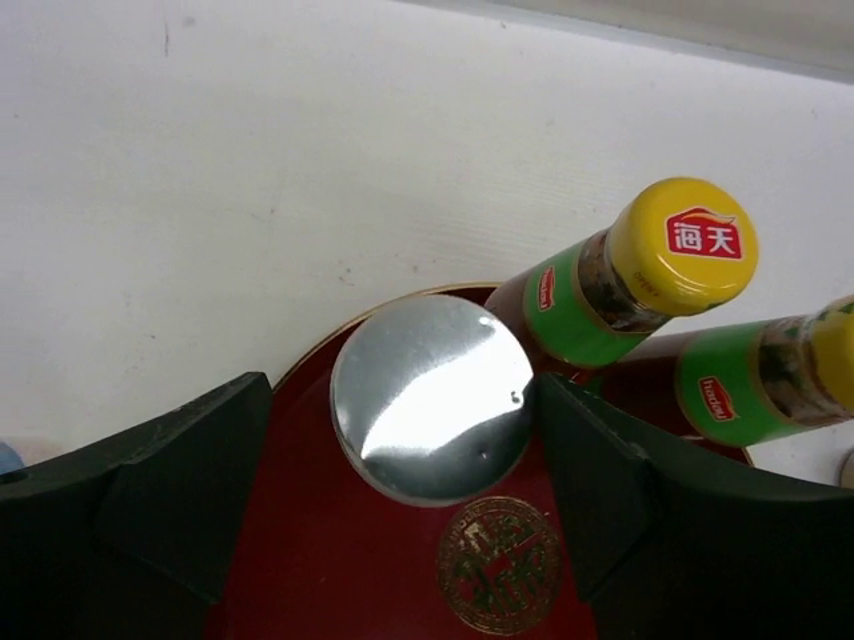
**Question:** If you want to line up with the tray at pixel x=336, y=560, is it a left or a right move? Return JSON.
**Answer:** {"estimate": "left"}

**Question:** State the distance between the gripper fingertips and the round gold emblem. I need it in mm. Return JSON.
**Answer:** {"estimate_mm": 172}

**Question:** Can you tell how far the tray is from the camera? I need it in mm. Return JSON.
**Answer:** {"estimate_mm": 267}

